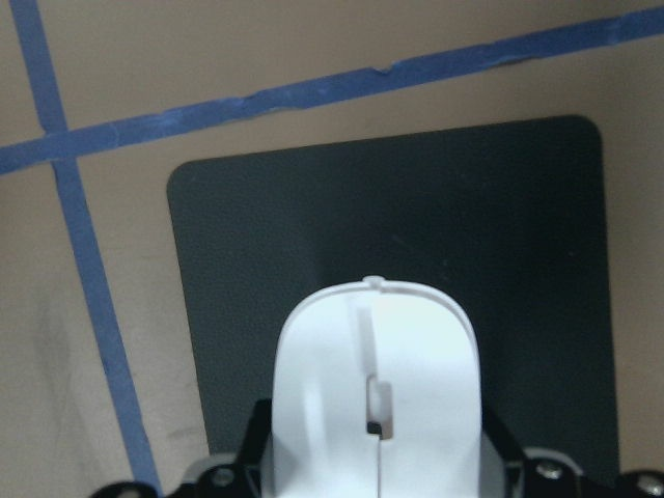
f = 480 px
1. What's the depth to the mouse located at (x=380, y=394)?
0.134 meters.
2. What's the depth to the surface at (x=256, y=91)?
0.180 meters.
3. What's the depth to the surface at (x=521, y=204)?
0.185 meters.
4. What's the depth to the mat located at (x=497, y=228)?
0.186 meters.
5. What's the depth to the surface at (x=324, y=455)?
0.136 meters.
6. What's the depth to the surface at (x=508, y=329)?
0.190 meters.
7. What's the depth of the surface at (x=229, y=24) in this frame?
0.178 meters.
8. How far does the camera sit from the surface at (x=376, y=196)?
0.184 meters.
